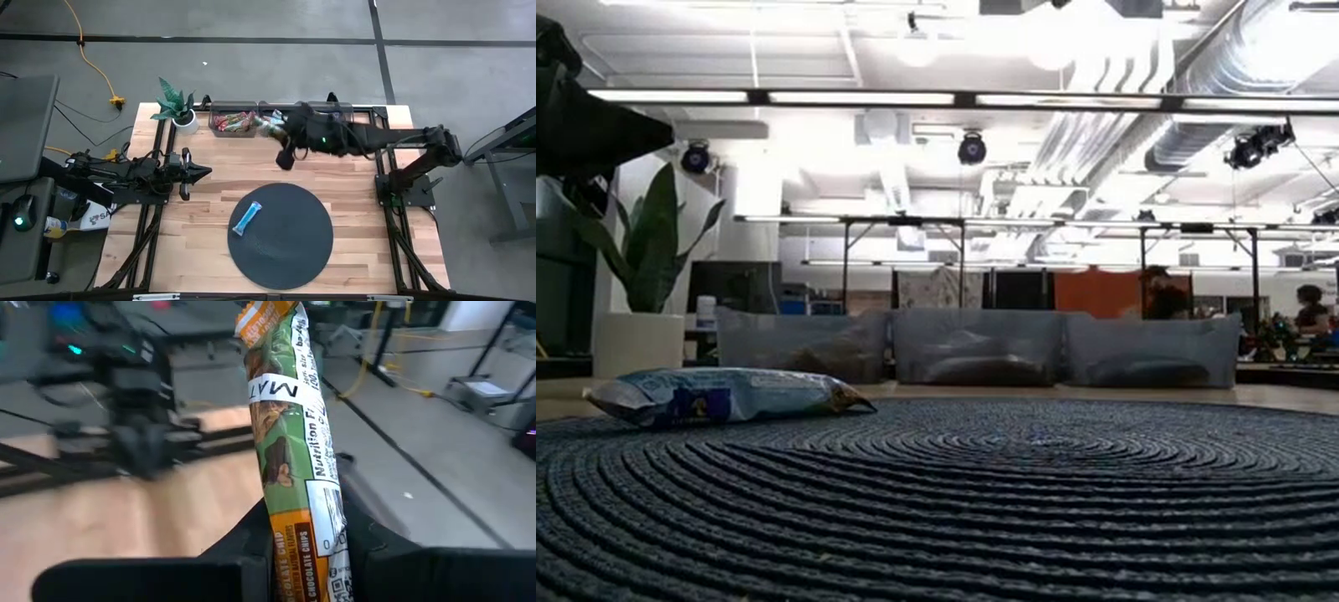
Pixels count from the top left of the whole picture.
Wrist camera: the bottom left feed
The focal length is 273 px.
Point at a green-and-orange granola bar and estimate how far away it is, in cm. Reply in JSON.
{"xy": [288, 427], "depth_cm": 7.7}
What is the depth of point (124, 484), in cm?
54.3
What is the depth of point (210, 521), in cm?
49.8
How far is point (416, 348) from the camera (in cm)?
392.4
